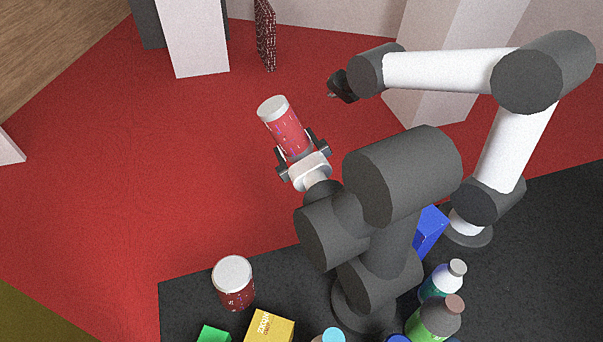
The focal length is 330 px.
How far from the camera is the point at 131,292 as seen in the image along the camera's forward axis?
5.102ft

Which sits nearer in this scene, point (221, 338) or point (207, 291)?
point (221, 338)

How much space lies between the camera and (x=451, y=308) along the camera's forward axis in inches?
20.09

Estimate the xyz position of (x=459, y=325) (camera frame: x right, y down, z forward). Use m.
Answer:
(0.263, 0.256, 0.543)

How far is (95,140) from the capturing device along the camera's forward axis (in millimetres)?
2198

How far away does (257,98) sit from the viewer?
8.435 feet

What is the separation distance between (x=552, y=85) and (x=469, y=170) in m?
1.864

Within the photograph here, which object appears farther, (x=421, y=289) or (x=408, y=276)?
(x=421, y=289)

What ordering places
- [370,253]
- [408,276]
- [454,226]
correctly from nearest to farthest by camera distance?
[370,253] → [408,276] → [454,226]

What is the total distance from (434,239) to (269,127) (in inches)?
15.30

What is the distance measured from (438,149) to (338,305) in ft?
1.325

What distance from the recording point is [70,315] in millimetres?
1475

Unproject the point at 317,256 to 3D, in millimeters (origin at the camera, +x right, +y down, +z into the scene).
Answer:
(23, 124, 472)

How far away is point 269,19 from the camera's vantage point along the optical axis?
247.4 cm

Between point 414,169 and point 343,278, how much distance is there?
28.2 cm

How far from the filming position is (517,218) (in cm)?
84.9

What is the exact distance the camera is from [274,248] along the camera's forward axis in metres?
1.739
